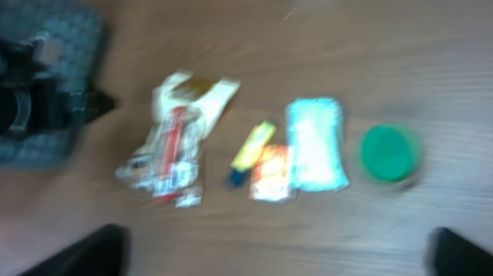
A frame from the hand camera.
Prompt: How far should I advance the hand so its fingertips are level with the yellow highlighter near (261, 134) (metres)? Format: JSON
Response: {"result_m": 0.403}

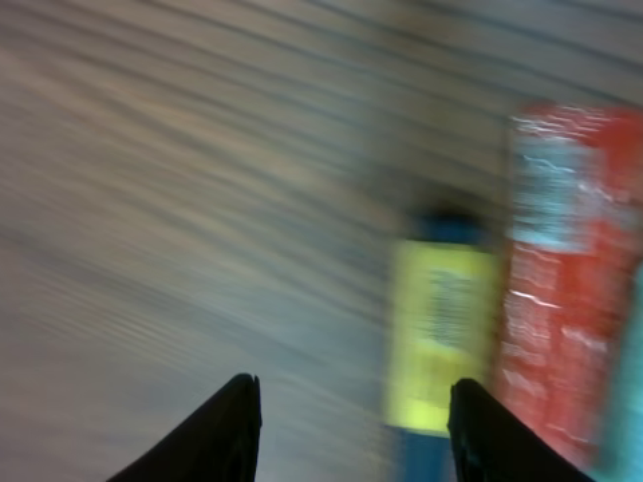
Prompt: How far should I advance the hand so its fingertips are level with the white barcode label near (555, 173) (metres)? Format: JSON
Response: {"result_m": 0.060}

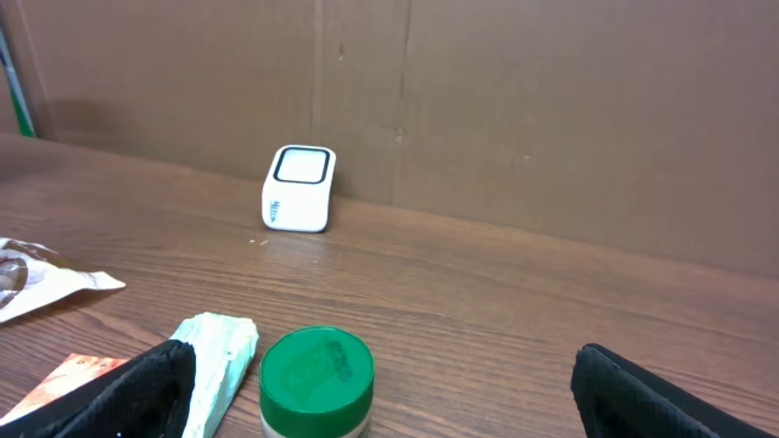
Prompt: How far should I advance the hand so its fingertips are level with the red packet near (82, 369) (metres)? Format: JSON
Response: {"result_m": 0.138}

